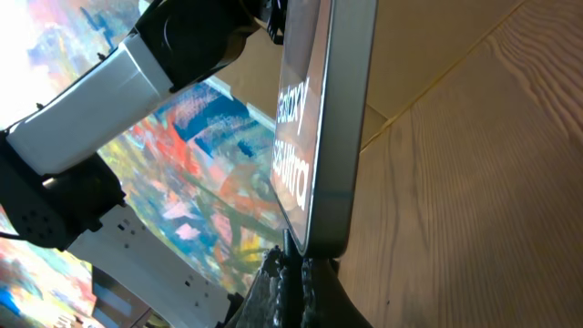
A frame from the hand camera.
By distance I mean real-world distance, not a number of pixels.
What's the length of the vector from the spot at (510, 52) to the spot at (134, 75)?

approximately 0.555 meters

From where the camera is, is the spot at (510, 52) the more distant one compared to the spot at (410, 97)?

no

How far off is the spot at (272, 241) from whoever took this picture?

approximately 1.224 meters

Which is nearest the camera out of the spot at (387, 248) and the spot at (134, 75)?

the spot at (134, 75)

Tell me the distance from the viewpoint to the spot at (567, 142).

approximately 0.295 meters

